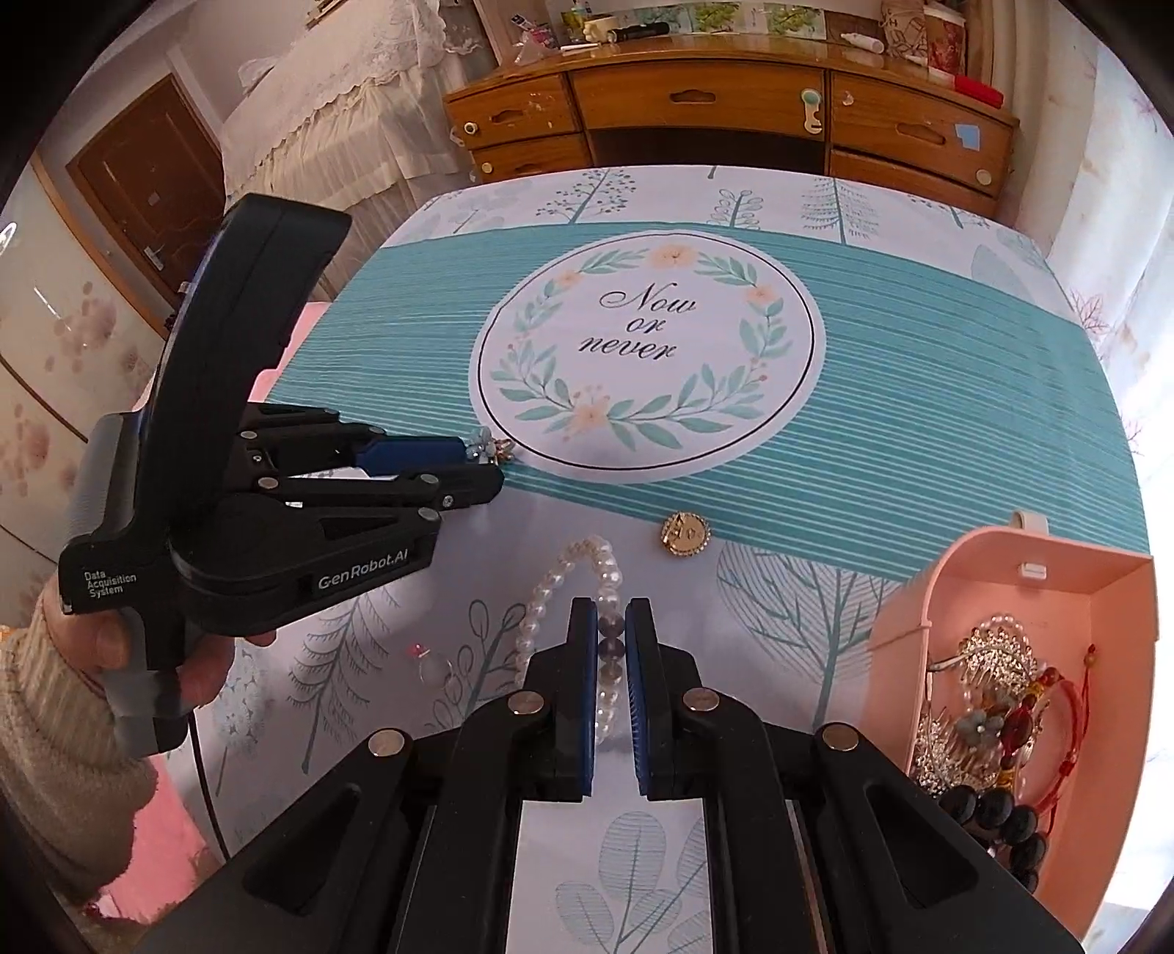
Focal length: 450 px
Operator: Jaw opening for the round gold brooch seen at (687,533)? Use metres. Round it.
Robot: 0.02 metres.
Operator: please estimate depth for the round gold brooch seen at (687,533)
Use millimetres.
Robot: 175 millimetres.
